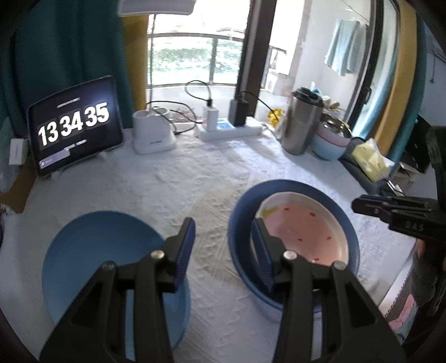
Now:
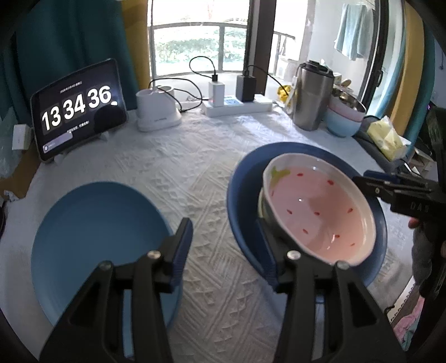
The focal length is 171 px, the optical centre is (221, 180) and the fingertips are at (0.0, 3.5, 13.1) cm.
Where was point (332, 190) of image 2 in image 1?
[314, 221]
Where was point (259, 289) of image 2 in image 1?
[252, 302]
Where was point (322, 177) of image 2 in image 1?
[306, 210]
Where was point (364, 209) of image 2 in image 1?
[340, 238]
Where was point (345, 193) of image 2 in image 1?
[325, 223]
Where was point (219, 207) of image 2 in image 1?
[215, 233]
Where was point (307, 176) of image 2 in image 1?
[293, 210]
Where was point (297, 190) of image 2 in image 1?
[284, 222]
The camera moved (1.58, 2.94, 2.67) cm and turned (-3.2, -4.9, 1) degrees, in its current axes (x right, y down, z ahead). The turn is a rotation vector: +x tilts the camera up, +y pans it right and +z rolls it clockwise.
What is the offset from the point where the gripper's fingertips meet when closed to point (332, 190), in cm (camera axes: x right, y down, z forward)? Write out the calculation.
In image 1: (314, 221)
Lens distortion: too large to triangulate
Depth by eye ≈ 15.9 cm
Right of the camera ≈ 12.2 cm
Down from the camera ≈ 1.1 cm
Offset = (right, down, depth) - fingertips = (12.2, 1.1, 15.9) - (0.0, 3.5, 13.1) = (12.2, -2.4, 2.8) cm
If I closed now, would that point be between the fingertips? no
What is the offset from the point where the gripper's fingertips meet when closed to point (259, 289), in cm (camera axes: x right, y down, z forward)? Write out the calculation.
In image 1: (252, 302)
Lens distortion: too large to triangulate
Depth by eye ≈ 14.7 cm
Right of the camera ≈ 3.9 cm
Down from the camera ≈ 11.2 cm
Offset = (right, down, depth) - fingertips = (3.9, 11.2, 14.7) - (0.0, 3.5, 13.1) = (3.9, 7.7, 1.6) cm
If I closed now, would that point be between the fingertips? no
